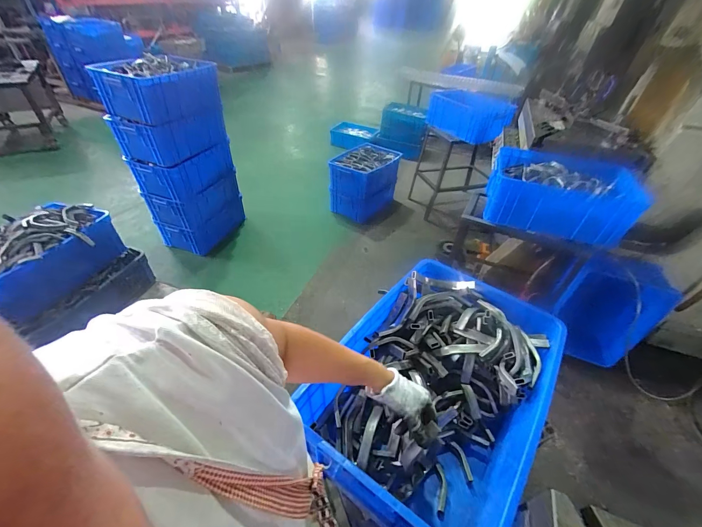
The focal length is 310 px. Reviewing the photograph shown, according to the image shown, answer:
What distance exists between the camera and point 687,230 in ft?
4.414

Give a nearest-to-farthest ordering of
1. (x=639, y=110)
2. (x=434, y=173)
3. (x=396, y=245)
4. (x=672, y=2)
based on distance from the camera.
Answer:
1. (x=672, y=2)
2. (x=639, y=110)
3. (x=396, y=245)
4. (x=434, y=173)

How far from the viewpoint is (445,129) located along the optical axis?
81.18 inches

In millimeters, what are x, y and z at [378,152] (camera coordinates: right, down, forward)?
(215, -876, 2442)

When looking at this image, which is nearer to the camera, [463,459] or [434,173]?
[463,459]

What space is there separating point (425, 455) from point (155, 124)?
1.858m

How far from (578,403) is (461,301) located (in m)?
1.129

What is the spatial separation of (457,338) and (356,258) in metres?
1.462

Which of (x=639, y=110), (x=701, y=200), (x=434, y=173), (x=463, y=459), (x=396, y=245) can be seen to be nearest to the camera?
(x=463, y=459)

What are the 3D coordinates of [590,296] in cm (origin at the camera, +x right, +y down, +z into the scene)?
(108.7, 14.8, 140.1)

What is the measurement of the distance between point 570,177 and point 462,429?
1.181 m

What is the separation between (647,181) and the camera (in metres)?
1.314

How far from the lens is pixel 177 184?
183.2 centimetres

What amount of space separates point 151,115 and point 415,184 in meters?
1.839

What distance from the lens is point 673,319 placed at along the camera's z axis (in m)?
1.515

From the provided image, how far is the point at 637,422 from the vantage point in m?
1.356

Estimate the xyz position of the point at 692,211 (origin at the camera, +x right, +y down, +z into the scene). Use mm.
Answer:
(1445, -220, 1306)

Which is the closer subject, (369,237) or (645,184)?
(645,184)

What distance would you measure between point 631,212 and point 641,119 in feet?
2.451

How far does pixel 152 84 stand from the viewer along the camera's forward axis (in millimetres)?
1441

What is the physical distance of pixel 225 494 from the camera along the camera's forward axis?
0.539 ft

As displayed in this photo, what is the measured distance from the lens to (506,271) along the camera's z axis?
1.725 m
